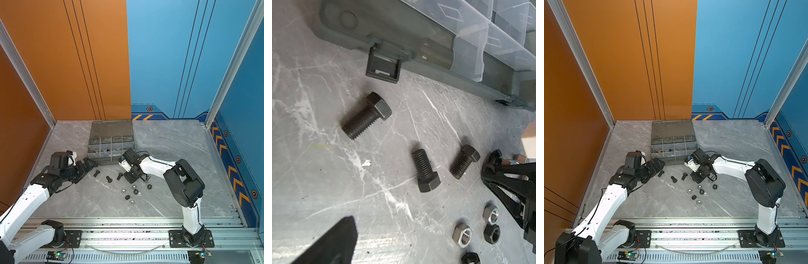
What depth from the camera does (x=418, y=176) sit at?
25.6 centimetres

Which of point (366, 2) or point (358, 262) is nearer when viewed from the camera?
point (366, 2)

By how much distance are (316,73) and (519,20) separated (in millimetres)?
246

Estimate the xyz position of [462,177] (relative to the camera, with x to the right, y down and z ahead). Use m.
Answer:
(0.080, 0.058, 0.291)

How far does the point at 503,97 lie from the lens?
252 mm

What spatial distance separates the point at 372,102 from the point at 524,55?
0.689 ft

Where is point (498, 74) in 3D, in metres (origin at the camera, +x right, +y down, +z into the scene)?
(0.145, -0.082, 0.305)

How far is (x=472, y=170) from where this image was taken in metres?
0.30

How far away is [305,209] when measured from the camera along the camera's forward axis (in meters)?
0.21

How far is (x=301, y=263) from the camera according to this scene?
0.08m

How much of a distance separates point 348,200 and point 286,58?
12.2 cm

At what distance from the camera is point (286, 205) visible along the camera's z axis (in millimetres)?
201

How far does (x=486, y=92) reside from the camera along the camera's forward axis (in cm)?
24.5

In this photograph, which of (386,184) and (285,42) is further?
(386,184)

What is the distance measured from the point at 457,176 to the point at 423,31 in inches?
6.61

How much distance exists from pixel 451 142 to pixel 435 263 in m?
0.14

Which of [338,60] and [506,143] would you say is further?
[506,143]

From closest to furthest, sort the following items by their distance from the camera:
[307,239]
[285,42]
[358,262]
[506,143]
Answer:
[285,42]
[307,239]
[358,262]
[506,143]

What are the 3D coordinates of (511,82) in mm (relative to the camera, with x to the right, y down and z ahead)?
(178, -77, 323)

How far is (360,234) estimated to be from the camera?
0.23m

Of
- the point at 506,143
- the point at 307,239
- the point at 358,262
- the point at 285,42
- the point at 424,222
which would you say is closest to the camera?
the point at 285,42

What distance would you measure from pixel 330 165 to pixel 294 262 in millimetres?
130

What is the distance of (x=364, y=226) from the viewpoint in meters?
0.23
